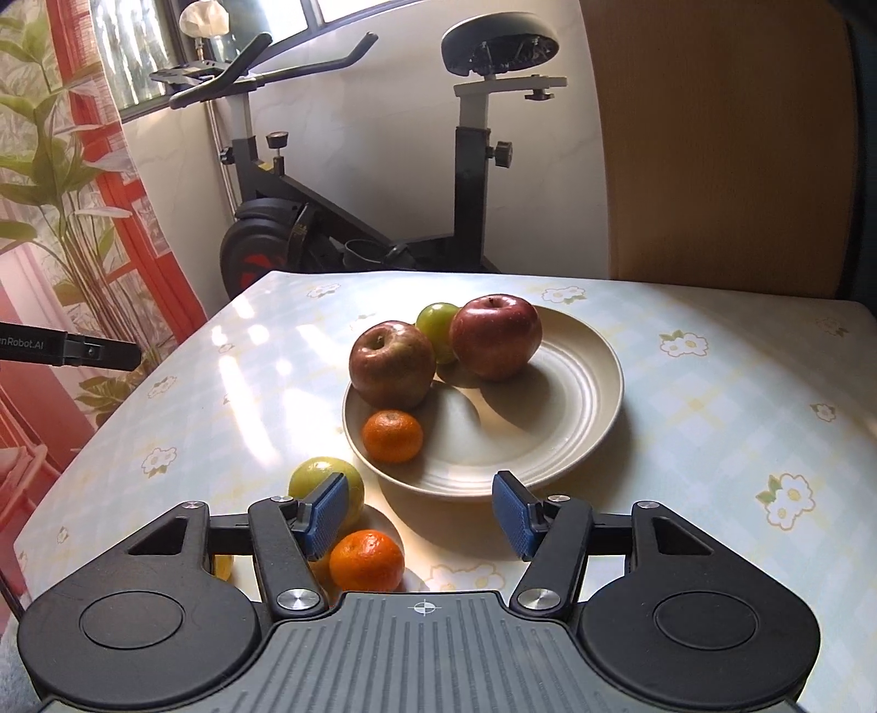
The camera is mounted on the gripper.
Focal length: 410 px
- Measure the width of the mandarin from the image.
- I'd estimate 4.1 centimeters.
- For the log: distance between the green fruit at (436, 321) and the mandarin at (392, 436)?
- Best guess: 11.0 centimeters.
- Depth of the cream plate from the viewer?
- It's about 28.0 centimeters away.
